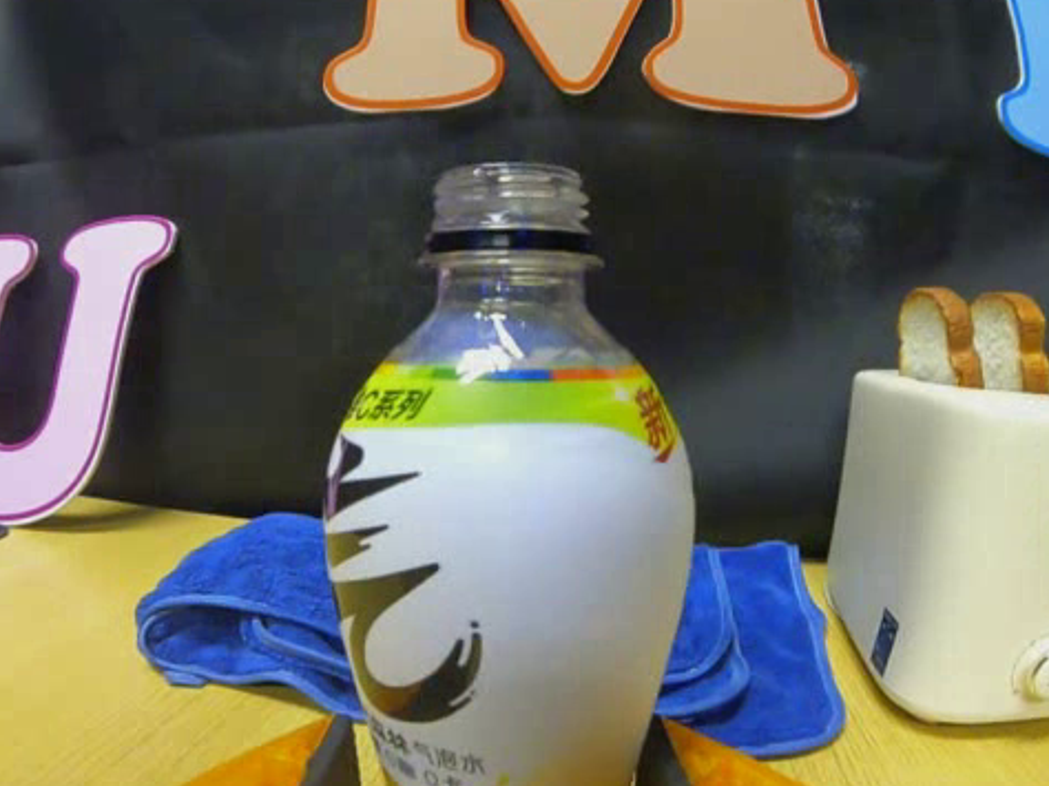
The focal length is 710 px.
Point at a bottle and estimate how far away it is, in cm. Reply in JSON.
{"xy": [503, 483], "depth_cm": 9.4}
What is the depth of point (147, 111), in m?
0.470
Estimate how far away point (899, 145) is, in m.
0.399
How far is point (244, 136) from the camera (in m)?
0.470
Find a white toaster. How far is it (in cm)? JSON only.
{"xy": [1005, 483], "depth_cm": 22.5}
